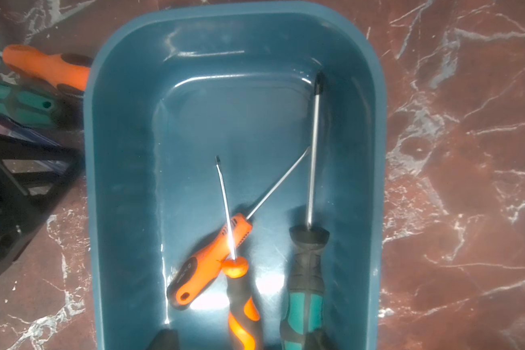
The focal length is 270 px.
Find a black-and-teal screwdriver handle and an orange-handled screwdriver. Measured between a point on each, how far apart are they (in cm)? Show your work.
Black-and-teal screwdriver handle: at (303, 319), depth ≈ 18.7 cm
Orange-handled screwdriver: at (202, 267), depth ≈ 20.0 cm
Difference in the image plane ≈ 7.8 cm
Depth difference = 20.0 - 18.7 = 1.3 cm
Total distance = sqrt(difference in the image plane^2 + depth difference^2) = sqrt(7.8^2 + 1.3^2) = 7.9 cm
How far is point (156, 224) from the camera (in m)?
0.22
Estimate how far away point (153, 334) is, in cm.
21.9
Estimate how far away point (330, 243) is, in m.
0.20
